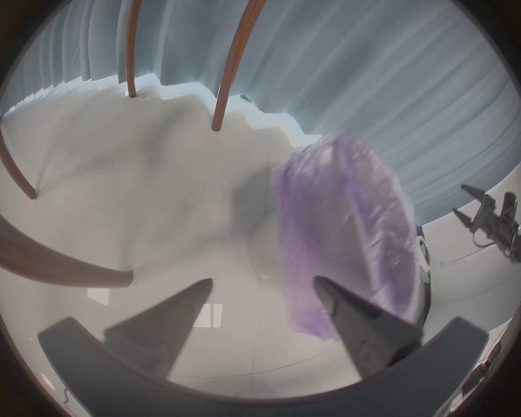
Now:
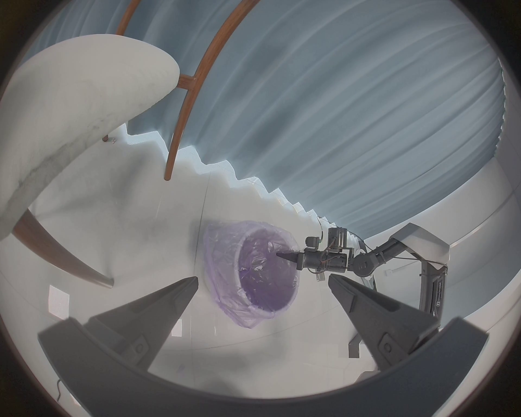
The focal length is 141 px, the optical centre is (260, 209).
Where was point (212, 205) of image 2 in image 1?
[277, 164]
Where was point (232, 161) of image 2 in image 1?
[295, 112]
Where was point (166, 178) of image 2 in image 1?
[215, 128]
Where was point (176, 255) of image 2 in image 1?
[234, 231]
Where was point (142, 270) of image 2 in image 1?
[178, 254]
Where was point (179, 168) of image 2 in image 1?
[229, 121]
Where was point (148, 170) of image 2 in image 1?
[189, 121]
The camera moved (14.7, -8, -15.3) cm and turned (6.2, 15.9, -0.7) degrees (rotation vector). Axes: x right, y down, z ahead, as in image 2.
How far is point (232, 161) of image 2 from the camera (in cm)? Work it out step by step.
In image 1: (295, 112)
Lens distortion: too large to triangulate
Estimated depth ≈ 72.8 cm
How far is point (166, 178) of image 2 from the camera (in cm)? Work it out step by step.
In image 1: (215, 128)
Lens distortion: too large to triangulate
Estimated depth ≈ 49.6 cm
